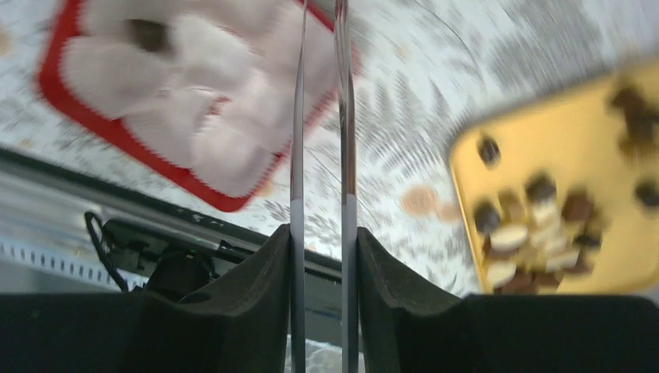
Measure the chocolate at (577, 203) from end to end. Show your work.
Physical size ≈ 3.2 cm
Edges: (577, 192), (577, 221)
Apparent size = 221 - 192 = 29 px
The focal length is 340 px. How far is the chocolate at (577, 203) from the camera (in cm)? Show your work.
Depth = focal length · physical size / apparent size = 340 · 3.2 / 29 = 37.5 cm
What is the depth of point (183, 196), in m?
0.364
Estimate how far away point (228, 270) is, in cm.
40.6
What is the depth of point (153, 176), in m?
0.351
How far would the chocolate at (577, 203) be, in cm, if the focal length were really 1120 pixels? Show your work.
Depth = focal length · physical size / apparent size = 1120 · 3.2 / 29 = 123.6 cm
